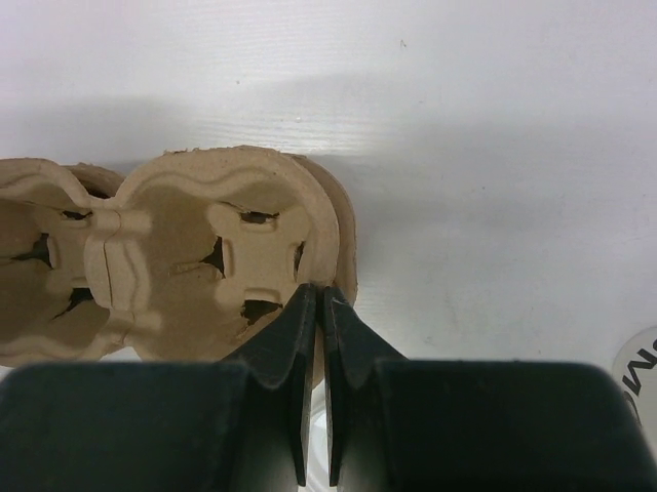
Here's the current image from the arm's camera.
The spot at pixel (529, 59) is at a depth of 20.9cm.
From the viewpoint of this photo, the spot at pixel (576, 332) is 23.2cm away.
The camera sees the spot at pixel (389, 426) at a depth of 3.3cm.
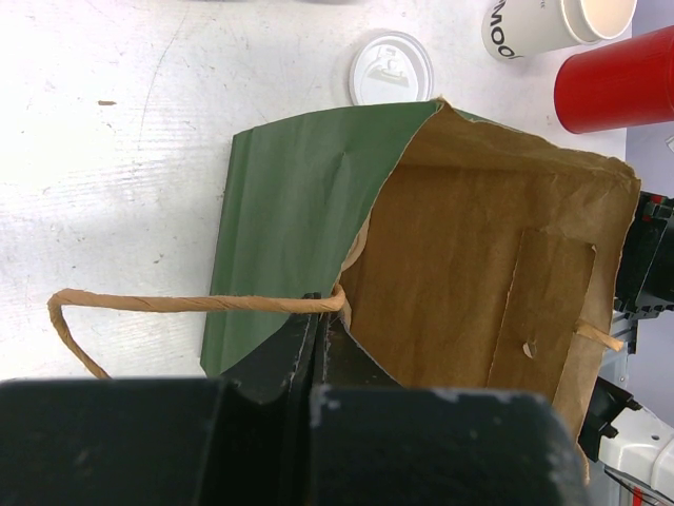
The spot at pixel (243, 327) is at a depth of 25.3cm.
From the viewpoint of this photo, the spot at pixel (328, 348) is 9.5cm away.
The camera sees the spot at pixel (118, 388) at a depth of 3.3cm.
